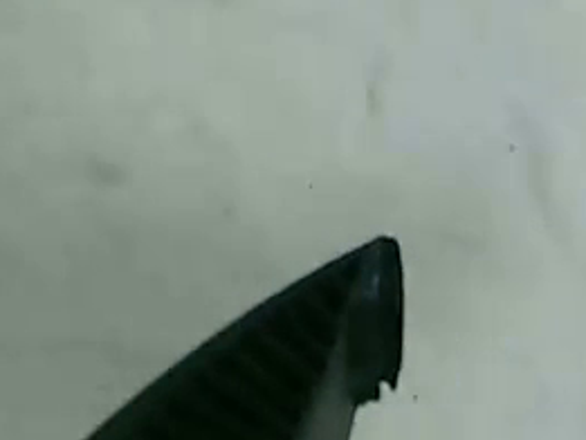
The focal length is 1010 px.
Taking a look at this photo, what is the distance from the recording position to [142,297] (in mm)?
229

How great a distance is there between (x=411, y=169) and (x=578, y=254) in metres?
0.041

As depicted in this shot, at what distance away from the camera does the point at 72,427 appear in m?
0.229

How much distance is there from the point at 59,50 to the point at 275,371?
0.150 m

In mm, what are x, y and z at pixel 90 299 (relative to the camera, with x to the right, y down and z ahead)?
(-42, 17, 231)

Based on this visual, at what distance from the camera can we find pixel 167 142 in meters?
0.233

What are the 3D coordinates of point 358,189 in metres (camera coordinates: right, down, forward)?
(0.014, -0.007, 0.222)

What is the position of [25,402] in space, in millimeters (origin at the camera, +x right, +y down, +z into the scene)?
(-55, 38, 232)

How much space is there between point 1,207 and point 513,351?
0.117 metres

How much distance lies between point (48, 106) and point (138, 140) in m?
0.022

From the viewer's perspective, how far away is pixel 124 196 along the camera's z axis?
233 mm

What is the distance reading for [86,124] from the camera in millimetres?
237

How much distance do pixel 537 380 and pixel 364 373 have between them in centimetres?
9.4

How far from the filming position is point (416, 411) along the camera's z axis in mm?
213

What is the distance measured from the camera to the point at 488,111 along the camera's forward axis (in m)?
0.218

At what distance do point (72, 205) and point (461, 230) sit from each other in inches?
3.37

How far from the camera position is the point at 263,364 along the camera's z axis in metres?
0.112

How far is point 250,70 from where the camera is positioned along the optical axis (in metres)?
0.231
